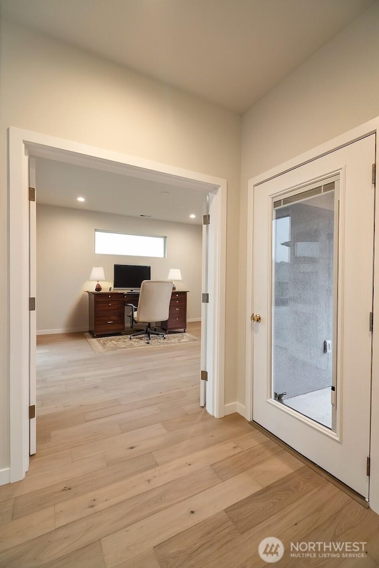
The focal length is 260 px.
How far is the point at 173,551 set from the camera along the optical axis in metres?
1.10

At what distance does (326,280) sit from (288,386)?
0.81 metres

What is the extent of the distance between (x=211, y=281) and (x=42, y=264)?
4.36 metres

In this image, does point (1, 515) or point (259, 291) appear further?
point (259, 291)

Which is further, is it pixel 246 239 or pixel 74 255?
pixel 74 255

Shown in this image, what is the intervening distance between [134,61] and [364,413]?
258 centimetres

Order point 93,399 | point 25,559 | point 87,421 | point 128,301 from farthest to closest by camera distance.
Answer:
point 128,301, point 93,399, point 87,421, point 25,559

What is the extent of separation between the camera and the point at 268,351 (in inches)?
77.1

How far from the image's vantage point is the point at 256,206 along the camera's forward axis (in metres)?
2.08

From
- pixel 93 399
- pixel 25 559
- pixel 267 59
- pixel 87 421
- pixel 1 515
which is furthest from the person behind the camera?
pixel 93 399

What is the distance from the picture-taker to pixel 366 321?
135 cm

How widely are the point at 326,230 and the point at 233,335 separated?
1.14 meters

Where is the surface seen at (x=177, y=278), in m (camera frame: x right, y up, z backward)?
(-0.28, 0.12, -6.29)

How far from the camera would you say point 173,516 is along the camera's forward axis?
127 cm

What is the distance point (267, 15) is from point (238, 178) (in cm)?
100

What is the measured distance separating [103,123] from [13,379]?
169 cm

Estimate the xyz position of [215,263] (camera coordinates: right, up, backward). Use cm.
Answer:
(22, 17, -219)

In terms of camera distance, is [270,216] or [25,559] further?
[270,216]

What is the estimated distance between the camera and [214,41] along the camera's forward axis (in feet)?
5.23

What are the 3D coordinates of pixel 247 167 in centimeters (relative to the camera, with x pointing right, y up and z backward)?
(49, 99, -220)

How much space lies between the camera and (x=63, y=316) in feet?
17.9

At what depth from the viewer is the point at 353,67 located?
4.71 feet

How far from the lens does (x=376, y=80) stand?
1330mm
